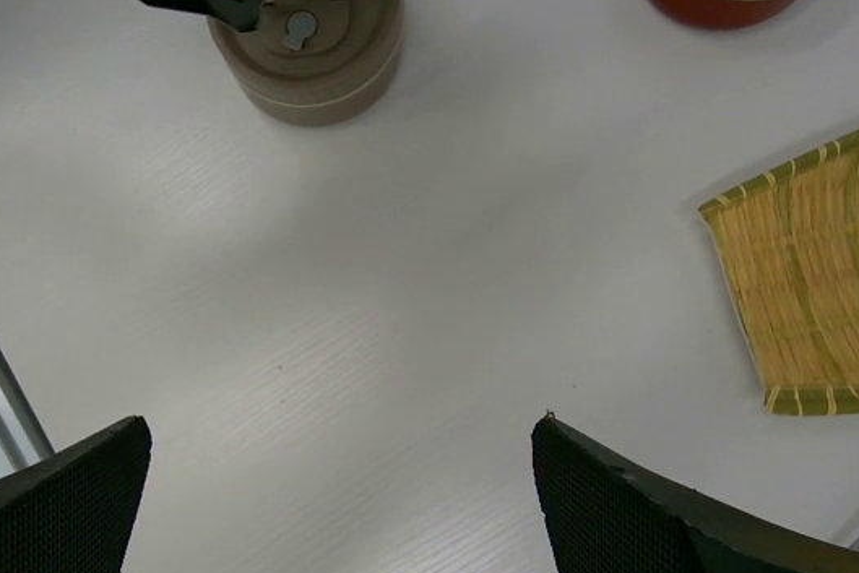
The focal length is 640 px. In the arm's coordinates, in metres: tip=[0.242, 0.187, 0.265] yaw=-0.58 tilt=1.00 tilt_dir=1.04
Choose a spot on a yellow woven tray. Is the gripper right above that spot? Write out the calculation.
Yellow woven tray: at (791, 229)
Spot straight below the gripper: (367, 423)
Error right in the picture: about 0.248 m
Error up in the picture: about 0.114 m
Picture right, in the arm's axes = (cos(yaw), sin(yaw)) = (cos(-0.58), sin(-0.58)) = (0.836, -0.548)
Picture up, in the arm's axes = (-sin(yaw), cos(yaw)) = (0.548, 0.836)
Move = error right * picture right + error up * picture up = 0.248 * (0.836, -0.548) + 0.114 * (0.548, 0.836) = (0.270, -0.041) m
Goal = tip + move = (0.242, 0.187) + (0.270, -0.041) = (0.512, 0.146) m
Length of the move = sqrt(0.270^2 + (-0.041)^2) = 0.273 m
Lined up (within 0.02 m)? 0.273 >= 0.02, so no
